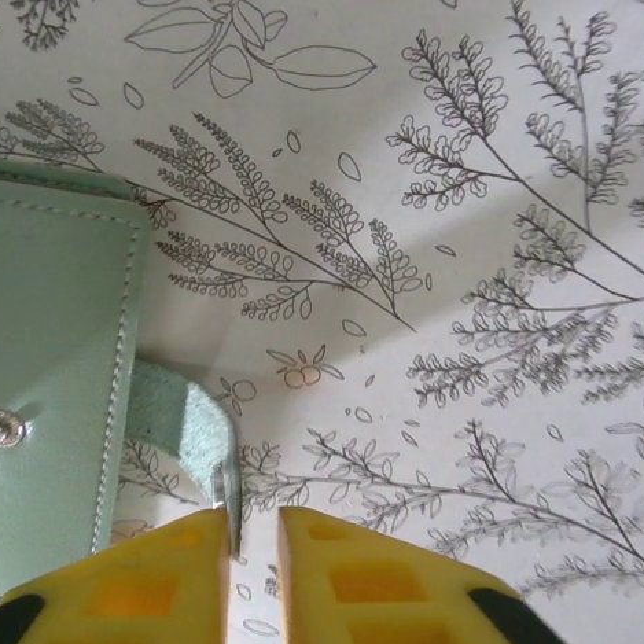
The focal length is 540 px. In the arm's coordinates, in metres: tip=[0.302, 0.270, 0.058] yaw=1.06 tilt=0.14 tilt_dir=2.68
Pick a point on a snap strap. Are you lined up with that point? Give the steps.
Snap strap: at (197, 431)
Spot straight below the gripper: (253, 417)
Offset right in the image ~ -0.014 m
Offset up in the image ~ -0.003 m
Image right, in the arm's axes = (cos(yaw), sin(yaw)) = (cos(1.06), sin(1.06)) = (0.489, 0.872)
Image up, in the arm's axes = (-sin(yaw), cos(yaw)) = (-0.872, 0.489)
Move = offset right * image right + offset up * image up = -0.014 * (0.489, 0.872) + (-0.003) * (-0.872, 0.489) = (-0.004, -0.014) m
Goal = tip + move = (0.302, 0.270) + (-0.004, -0.014) = (0.298, 0.256) m
Length of the move = sqrt((-0.004)**2 + (-0.014)**2) = 0.015 m
Lined up (within 0.02 m)? 0.015 < 0.02, so yes
